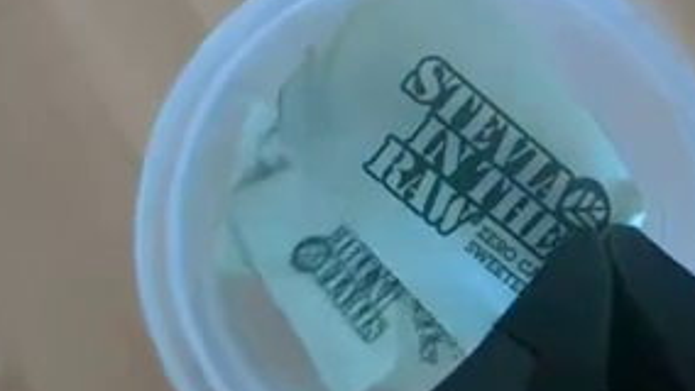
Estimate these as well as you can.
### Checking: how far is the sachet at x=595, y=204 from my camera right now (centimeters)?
It's about 10.9cm away.

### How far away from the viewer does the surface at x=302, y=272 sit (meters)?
0.134m.

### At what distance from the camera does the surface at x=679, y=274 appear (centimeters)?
Its depth is about 8.4cm.

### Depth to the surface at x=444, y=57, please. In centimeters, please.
Looks like 11.7cm.

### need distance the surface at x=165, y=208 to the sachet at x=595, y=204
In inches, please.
Looks like 2.7in.

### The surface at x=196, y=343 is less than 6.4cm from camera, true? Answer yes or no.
No.

